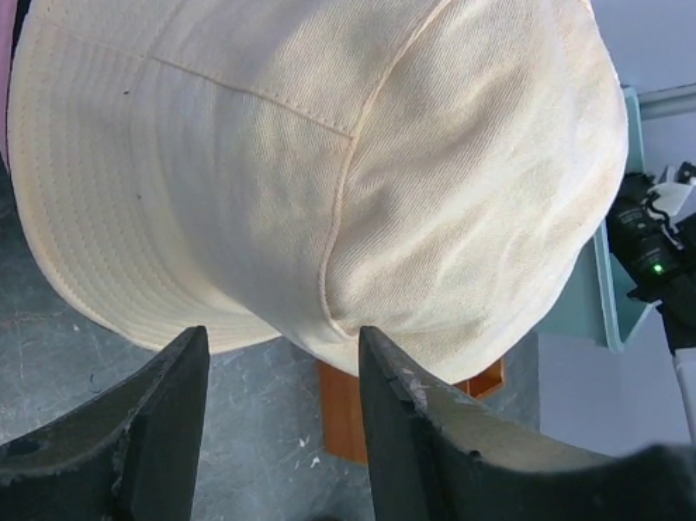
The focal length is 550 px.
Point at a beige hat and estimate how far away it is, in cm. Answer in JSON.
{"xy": [304, 134], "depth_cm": 15.3}
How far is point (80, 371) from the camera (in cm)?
32.7
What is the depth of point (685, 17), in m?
0.457
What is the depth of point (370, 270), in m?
0.157
